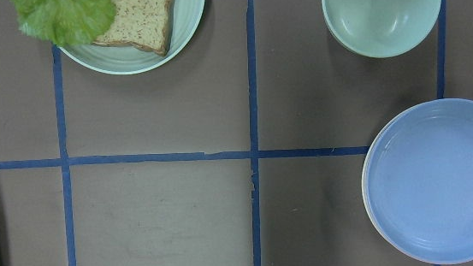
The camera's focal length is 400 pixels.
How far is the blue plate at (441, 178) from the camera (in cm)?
49.3
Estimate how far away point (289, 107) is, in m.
0.505
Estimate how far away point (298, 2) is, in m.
0.494
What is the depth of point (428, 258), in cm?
49.3
